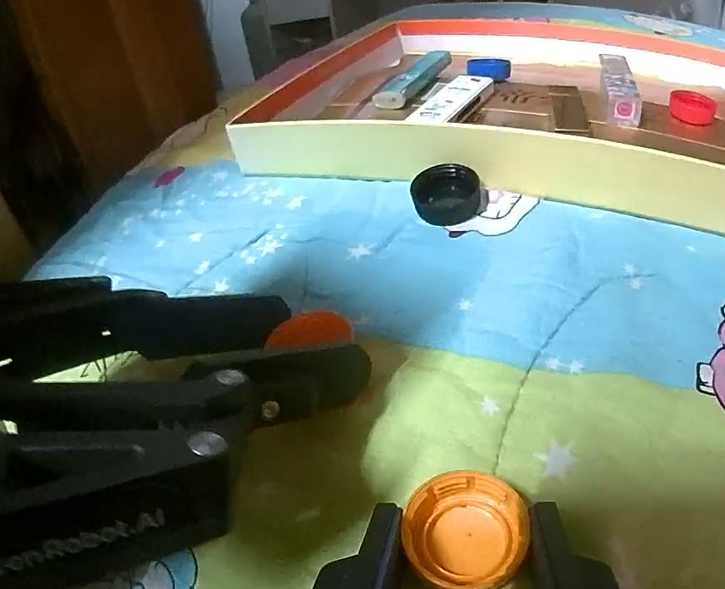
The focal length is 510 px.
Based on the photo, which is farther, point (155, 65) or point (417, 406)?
point (155, 65)

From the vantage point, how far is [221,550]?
12.7 centimetres

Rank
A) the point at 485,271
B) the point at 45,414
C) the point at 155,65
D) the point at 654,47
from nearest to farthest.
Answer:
the point at 45,414, the point at 485,271, the point at 654,47, the point at 155,65

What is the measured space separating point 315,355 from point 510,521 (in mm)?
64

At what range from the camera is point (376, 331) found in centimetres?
17.5

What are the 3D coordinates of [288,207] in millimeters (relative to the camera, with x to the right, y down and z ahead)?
(-38, -44, 253)

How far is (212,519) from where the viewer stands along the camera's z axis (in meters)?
0.080

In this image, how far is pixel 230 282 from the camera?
21.8 cm

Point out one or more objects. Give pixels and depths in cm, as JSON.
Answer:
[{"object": "lighter orange cap", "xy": [467, 542], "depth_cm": 10.8}, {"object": "colourful cartoon quilt", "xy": [646, 349], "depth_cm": 14.4}]

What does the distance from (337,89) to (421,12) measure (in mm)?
369

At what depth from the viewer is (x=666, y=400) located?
5.07 inches

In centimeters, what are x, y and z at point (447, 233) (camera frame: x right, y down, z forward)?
(3.4, -2.5, 20.9)

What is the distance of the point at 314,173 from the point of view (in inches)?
10.66

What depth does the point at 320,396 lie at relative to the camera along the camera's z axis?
13.5cm

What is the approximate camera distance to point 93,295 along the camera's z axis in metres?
0.145

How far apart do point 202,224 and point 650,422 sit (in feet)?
0.740

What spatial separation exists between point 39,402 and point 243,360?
0.050 meters

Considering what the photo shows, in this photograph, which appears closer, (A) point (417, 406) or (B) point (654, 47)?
(A) point (417, 406)
